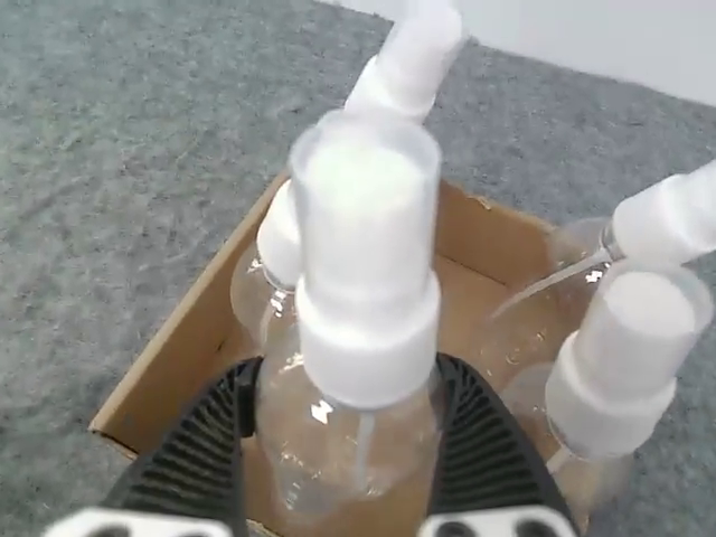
Q1. depth from camera for the spray-topped bottle at x=341, y=448
Measure in m. A rough figure will do.
A1. 0.11

Q2. Tell me the distance from the viewpoint to the spot at pixel x=100, y=104. Measure in m. A rough figure will do.
A2. 0.35

Q3. Looking at this photo, is the spot at pixel x=147, y=139 or the spot at pixel x=79, y=346 farther from where the picture was taken?
A3. spot at pixel x=147, y=139

